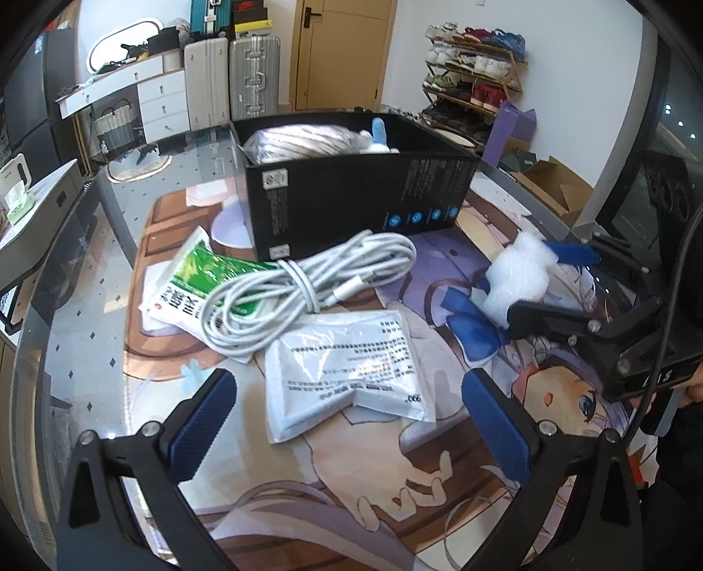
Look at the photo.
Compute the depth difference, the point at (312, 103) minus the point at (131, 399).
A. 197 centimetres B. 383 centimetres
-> A
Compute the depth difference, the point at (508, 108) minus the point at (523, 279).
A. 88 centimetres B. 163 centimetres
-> A
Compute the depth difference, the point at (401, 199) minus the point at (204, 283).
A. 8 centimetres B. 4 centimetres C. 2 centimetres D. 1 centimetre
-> B
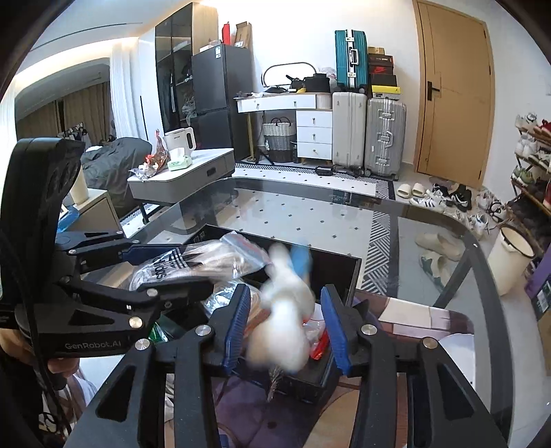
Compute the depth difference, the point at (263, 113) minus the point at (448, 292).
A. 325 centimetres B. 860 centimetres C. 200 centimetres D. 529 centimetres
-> C
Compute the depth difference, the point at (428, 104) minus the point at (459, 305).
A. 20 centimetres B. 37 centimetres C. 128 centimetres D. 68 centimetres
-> C
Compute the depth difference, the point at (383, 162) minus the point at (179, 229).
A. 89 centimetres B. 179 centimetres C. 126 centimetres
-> C
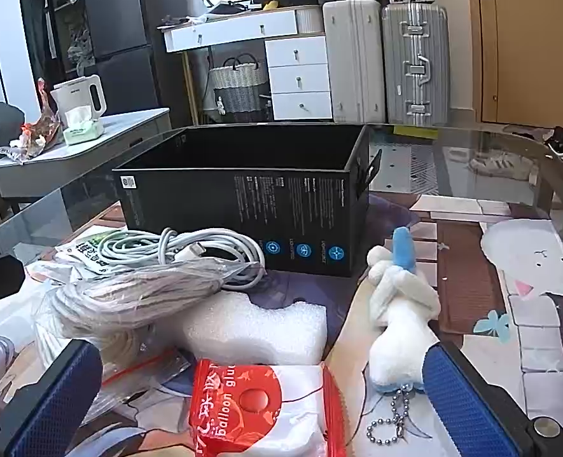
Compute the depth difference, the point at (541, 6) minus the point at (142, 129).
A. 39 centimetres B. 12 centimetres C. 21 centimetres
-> A
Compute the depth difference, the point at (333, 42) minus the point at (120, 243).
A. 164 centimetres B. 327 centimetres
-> A
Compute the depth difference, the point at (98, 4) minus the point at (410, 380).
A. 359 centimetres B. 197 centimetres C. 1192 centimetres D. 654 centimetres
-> B
